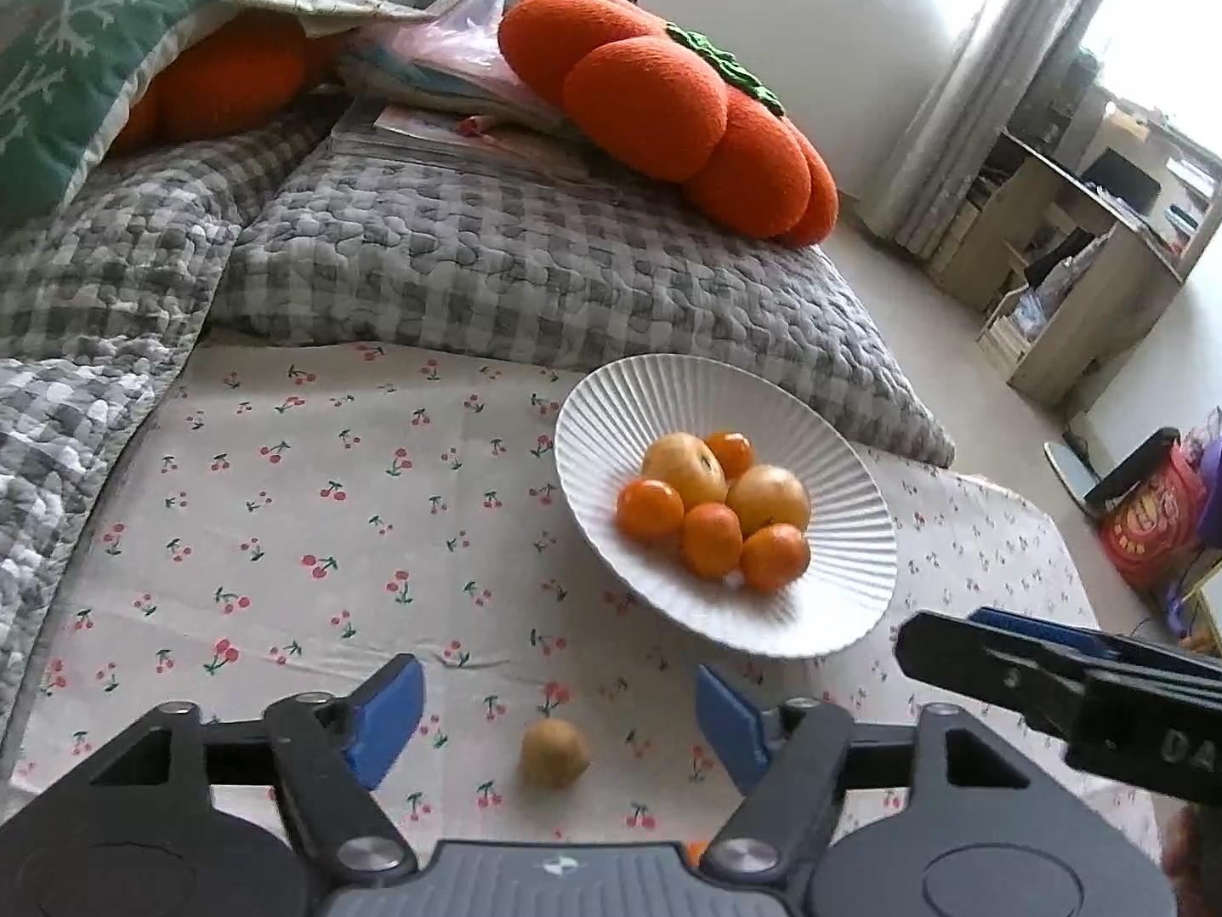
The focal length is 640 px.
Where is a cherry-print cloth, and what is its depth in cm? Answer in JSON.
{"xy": [307, 521], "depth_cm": 30.6}
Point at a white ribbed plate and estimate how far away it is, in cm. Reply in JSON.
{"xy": [834, 623], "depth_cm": 30.5}
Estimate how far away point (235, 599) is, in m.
0.27
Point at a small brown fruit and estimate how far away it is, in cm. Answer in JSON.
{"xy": [554, 753], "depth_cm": 24.8}
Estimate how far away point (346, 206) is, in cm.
37.1
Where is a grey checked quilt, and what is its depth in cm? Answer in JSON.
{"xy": [494, 249], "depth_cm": 38.7}
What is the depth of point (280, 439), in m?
0.33
